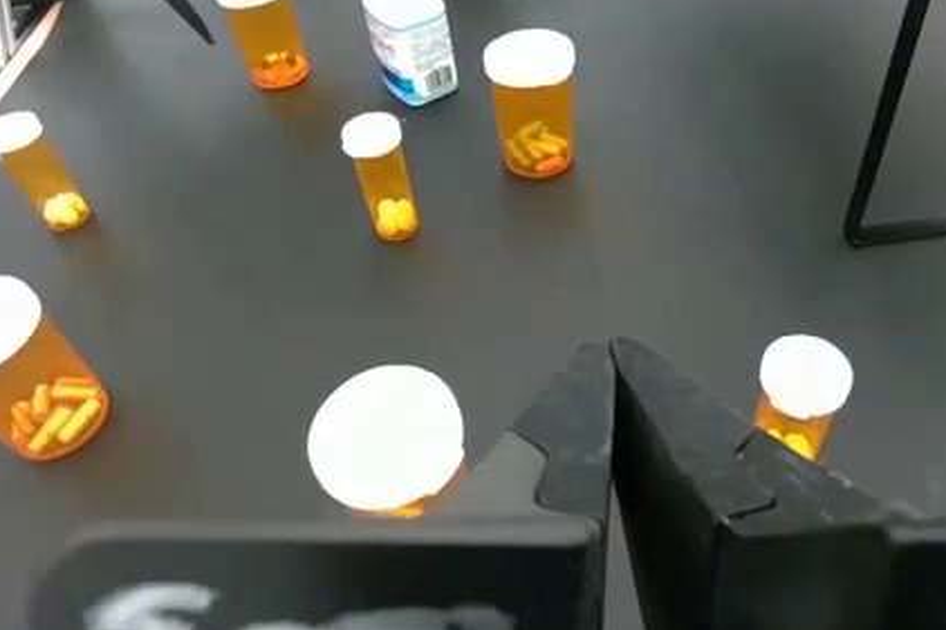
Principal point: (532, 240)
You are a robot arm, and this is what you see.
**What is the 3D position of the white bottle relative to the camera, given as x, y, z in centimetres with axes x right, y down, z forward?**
(-7.5, -13.5, 41.4)

